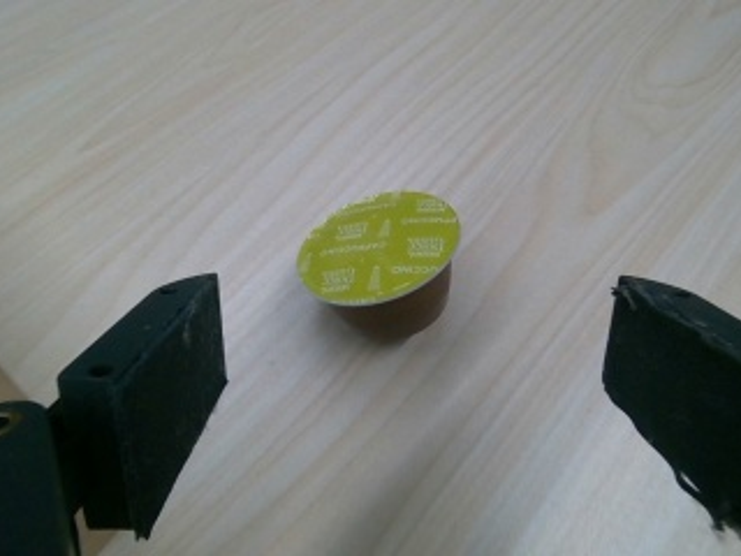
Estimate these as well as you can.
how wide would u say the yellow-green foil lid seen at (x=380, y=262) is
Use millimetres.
approximately 53mm
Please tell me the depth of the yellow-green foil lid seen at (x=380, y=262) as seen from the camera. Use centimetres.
approximately 15.5cm
